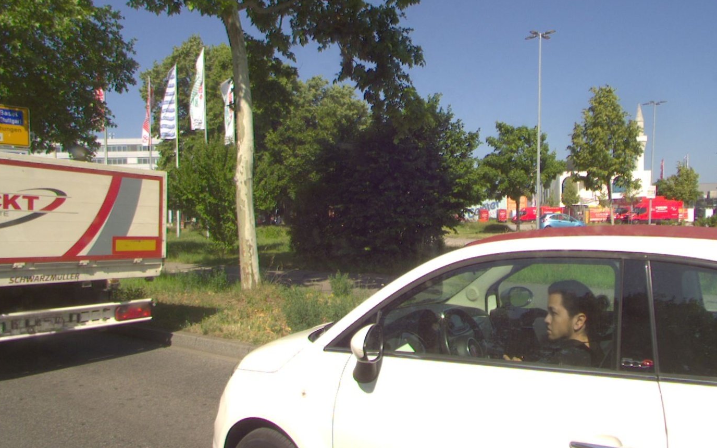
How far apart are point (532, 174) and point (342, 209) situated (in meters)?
22.8

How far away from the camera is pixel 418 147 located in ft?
51.5

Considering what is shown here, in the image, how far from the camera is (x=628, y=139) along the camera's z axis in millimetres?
19426

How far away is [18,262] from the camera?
17.0 ft

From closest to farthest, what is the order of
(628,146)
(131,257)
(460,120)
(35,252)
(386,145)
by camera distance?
1. (35,252)
2. (131,257)
3. (386,145)
4. (460,120)
5. (628,146)

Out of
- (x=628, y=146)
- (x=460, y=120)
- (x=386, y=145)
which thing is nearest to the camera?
(x=386, y=145)

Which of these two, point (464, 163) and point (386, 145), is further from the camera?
point (464, 163)

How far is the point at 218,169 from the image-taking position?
21.4 m

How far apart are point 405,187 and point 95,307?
31.8ft

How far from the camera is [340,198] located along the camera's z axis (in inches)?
623

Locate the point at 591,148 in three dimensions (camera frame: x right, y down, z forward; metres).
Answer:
(9.18, -2.86, 19.58)

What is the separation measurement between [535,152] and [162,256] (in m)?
32.6

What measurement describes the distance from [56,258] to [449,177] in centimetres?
1147

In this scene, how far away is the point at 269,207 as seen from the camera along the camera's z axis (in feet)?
71.6

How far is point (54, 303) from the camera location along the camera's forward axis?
706 cm

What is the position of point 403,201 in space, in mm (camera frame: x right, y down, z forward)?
(1357, -634, 15303)

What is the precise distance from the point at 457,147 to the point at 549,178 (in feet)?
66.0

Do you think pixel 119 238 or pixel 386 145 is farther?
pixel 386 145

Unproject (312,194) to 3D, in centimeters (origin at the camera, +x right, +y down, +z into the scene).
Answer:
(-153, -97, 1770)

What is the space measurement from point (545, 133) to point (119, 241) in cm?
3400

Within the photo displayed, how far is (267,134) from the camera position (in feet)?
43.9

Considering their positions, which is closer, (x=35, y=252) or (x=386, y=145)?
(x=35, y=252)

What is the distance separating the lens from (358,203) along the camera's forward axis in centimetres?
1553
